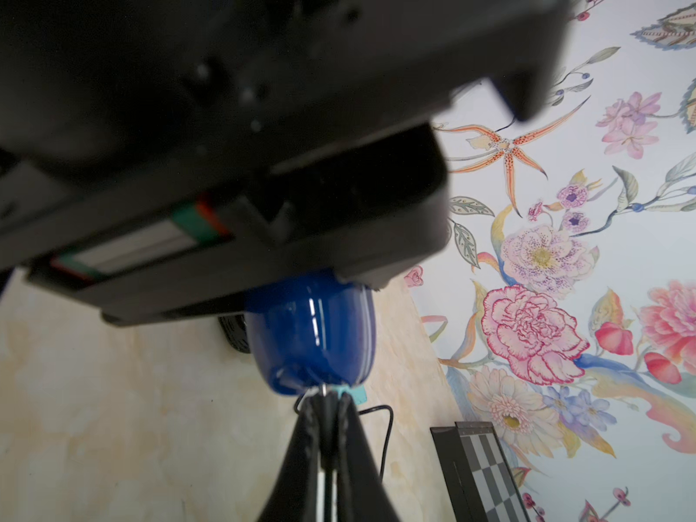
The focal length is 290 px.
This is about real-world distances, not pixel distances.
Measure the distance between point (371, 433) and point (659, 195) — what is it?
1.720ft

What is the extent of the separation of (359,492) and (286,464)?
0.02 m

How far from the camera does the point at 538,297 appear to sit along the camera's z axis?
0.53 meters

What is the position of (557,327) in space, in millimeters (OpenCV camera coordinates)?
(339, 100, 512)

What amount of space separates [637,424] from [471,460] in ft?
0.82

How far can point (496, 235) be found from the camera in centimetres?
57.3

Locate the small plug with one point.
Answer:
(359, 396)

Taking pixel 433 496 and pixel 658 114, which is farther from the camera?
pixel 658 114

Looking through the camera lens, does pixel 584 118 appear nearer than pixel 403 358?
No

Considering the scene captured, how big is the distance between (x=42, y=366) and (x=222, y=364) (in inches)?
3.94

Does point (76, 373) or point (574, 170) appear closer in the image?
point (76, 373)

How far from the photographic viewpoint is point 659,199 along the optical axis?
466mm

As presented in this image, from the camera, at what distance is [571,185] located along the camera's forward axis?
1.713 feet

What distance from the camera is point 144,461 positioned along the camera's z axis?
15.3cm

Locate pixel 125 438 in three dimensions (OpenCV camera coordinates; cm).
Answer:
(-12.0, 8.9, 15.0)

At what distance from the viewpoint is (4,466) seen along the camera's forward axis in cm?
11.4

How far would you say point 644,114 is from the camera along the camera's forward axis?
0.48 metres

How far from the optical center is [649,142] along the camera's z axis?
18.82 inches
